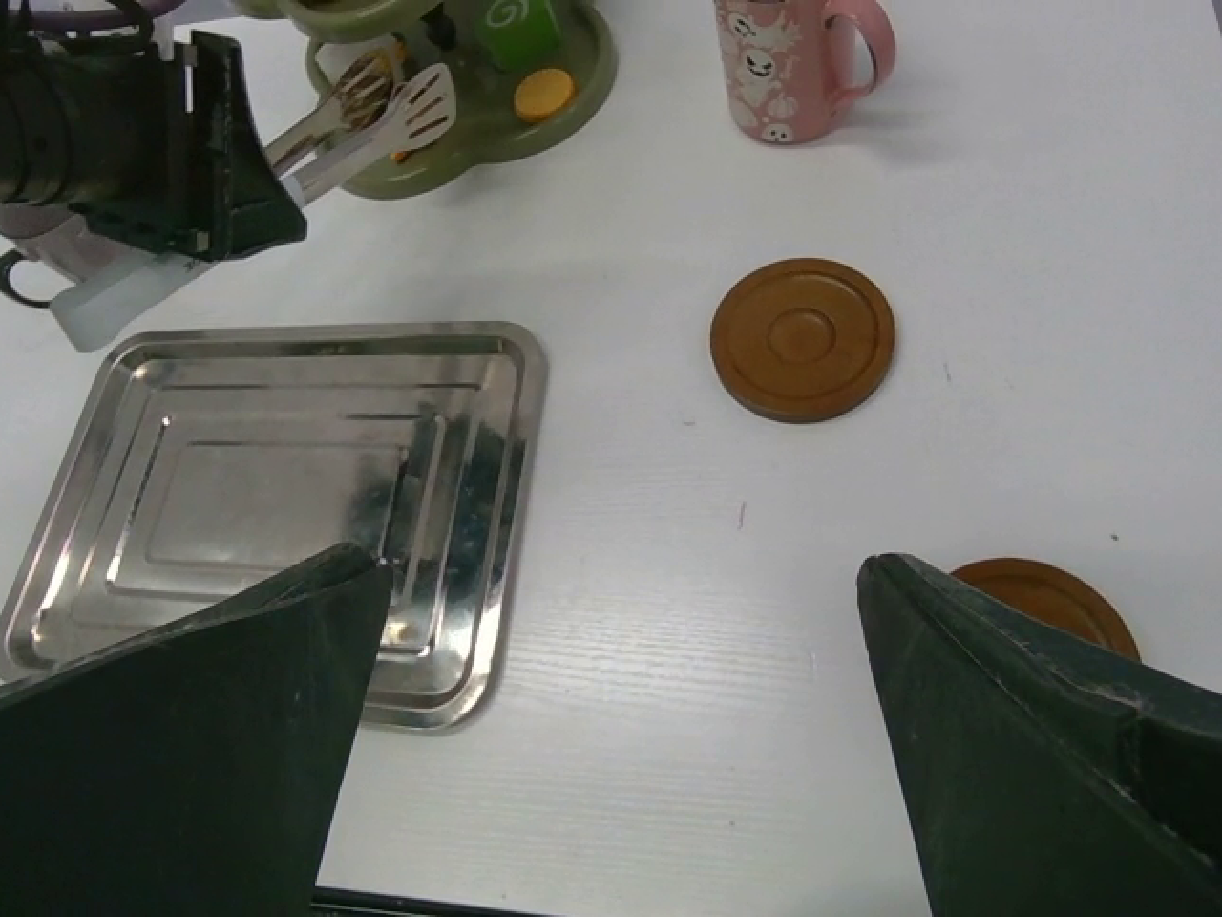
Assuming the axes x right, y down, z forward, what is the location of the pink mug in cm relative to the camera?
8.8, -24.5, 48.1
